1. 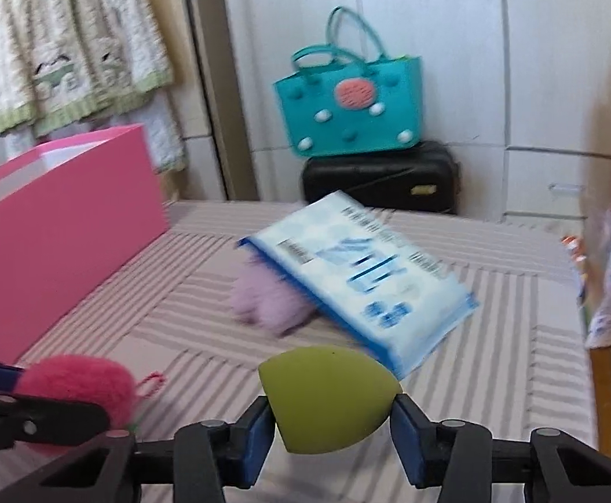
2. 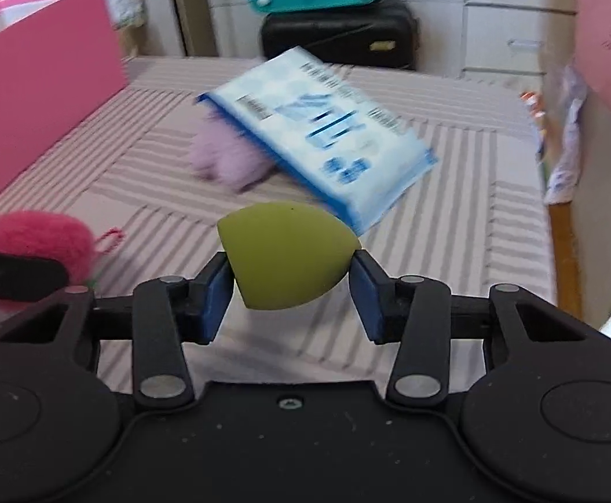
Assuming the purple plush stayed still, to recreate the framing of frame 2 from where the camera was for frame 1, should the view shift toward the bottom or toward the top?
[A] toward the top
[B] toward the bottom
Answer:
[B] toward the bottom
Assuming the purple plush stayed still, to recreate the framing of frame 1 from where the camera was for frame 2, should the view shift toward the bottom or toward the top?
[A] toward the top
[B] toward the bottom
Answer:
[A] toward the top
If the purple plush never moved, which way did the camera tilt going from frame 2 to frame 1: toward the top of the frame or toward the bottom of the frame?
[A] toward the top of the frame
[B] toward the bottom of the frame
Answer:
[A] toward the top of the frame
